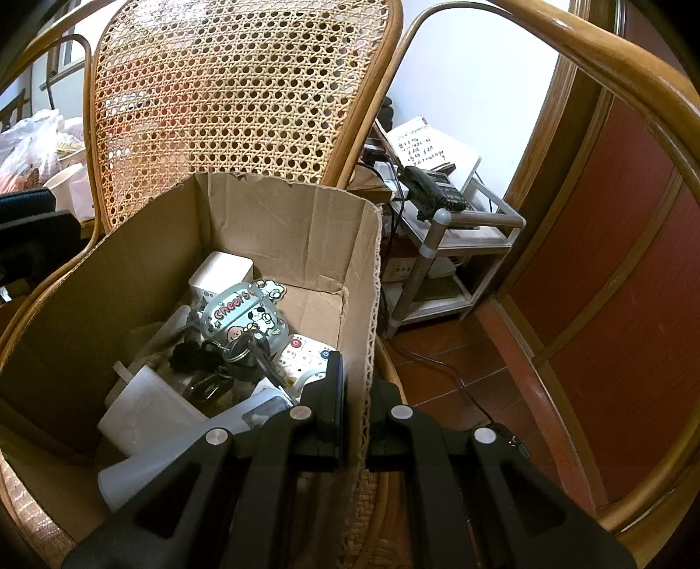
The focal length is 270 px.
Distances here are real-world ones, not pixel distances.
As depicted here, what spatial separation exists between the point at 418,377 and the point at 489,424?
0.275m

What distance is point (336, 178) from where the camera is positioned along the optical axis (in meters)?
0.254

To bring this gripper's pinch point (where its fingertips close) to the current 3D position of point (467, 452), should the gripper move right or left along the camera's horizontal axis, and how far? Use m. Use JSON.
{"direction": "right", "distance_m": 0.035}

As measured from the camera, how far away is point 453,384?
732mm

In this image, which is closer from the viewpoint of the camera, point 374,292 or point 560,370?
point 374,292

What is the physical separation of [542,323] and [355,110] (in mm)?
944

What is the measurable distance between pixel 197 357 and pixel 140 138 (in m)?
0.271

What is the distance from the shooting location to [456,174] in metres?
0.743

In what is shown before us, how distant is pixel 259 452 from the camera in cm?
6.2

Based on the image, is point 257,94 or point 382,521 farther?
point 257,94

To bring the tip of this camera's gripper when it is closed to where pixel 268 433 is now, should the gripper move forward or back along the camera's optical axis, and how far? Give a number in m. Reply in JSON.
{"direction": "back", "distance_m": 0.060}

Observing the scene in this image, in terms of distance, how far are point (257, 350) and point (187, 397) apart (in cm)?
6.3

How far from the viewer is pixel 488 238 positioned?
0.640 metres

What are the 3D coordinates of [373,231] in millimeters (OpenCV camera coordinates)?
(17, -39, 173)

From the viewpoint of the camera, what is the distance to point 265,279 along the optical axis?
0.255 m

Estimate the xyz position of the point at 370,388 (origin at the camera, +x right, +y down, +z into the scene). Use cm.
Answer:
(0.8, 3.5, 9.2)

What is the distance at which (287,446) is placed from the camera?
66 millimetres

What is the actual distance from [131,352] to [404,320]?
2.235ft

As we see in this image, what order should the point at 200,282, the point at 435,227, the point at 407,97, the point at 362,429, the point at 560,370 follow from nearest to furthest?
the point at 362,429 < the point at 200,282 < the point at 435,227 < the point at 560,370 < the point at 407,97

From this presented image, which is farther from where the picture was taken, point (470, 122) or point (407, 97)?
point (407, 97)

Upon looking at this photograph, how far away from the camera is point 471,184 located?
79.2 cm

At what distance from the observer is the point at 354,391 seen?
0.097 meters

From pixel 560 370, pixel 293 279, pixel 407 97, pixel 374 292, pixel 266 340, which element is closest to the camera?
pixel 374 292

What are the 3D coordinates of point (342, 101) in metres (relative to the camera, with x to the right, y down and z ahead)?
(-0.005, -0.184, 0.215)

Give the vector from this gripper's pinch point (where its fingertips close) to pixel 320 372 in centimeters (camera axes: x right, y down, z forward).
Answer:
(-2.1, 2.1, 5.5)

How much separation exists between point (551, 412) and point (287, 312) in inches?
39.24

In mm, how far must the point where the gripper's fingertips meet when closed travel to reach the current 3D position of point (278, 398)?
43
